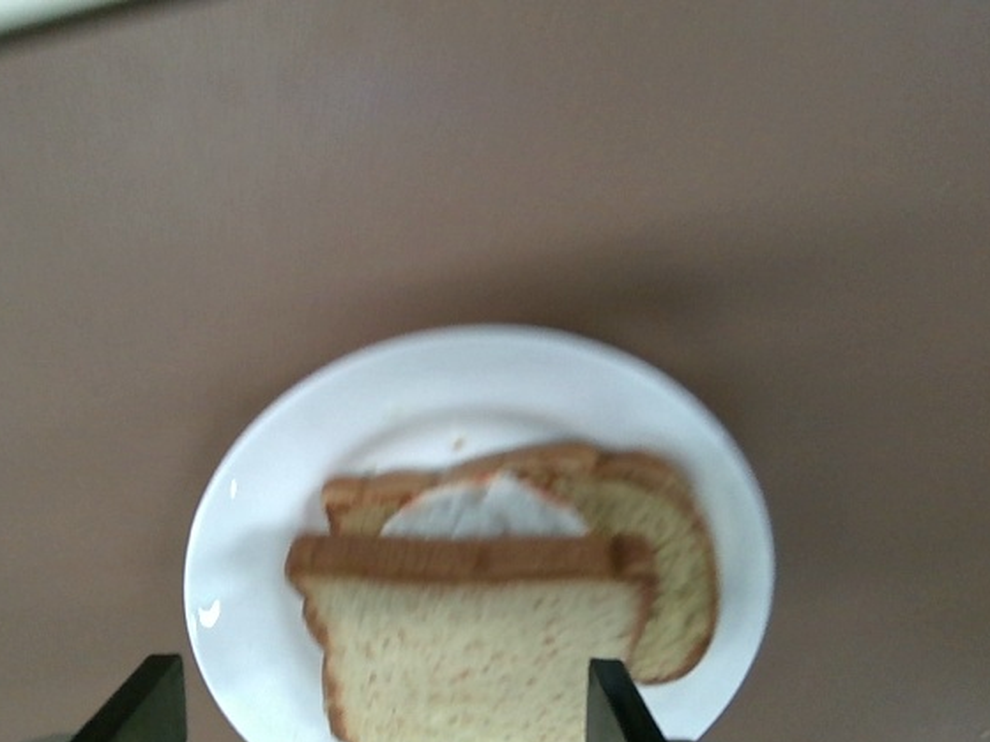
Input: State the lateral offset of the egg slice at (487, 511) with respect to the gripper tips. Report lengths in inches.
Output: Looks like 1.2 in to the right.
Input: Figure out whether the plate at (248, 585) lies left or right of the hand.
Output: That's left.
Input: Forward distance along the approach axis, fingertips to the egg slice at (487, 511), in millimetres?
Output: Around 90 mm to go.
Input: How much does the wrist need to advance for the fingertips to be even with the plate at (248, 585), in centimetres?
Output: Approx. 10.3 cm.
